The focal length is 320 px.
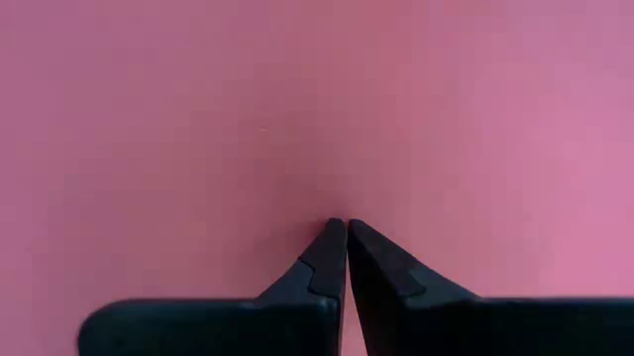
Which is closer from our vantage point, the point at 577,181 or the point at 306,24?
the point at 306,24

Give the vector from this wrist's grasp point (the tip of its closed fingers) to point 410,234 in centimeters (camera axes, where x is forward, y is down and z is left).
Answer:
(0.6, 0.0, -2.3)

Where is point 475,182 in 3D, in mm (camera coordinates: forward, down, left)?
(120, 1, -58)

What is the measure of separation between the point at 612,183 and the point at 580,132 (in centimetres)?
2.9

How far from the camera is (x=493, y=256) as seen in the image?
0.124 meters

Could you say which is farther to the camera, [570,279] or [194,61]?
[570,279]

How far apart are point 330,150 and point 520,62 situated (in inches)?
3.23

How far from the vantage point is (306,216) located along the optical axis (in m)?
0.107

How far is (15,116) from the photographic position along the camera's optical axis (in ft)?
0.288

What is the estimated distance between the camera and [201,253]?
0.101 meters

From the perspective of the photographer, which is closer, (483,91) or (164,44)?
(164,44)

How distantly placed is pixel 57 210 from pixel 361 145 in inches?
3.69

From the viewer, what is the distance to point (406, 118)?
11.2 cm

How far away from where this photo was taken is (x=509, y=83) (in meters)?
0.120

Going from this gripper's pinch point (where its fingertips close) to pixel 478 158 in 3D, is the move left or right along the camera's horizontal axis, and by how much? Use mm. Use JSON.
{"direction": "right", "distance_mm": 50}

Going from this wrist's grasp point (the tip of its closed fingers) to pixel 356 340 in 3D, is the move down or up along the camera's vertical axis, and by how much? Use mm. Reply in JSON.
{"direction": "down", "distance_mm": 38}

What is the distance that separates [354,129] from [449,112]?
3.7 cm

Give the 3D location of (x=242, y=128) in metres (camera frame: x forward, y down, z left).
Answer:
(0.101, -0.017, 0.024)

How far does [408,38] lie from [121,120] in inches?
3.78

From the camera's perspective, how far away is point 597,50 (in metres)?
0.128

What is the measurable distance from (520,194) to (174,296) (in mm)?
131

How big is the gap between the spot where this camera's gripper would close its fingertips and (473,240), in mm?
50

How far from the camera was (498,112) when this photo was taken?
0.120 metres

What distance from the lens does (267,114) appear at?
0.336ft

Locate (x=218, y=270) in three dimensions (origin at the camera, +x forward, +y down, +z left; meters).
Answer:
(0.102, 0.029, 0.032)
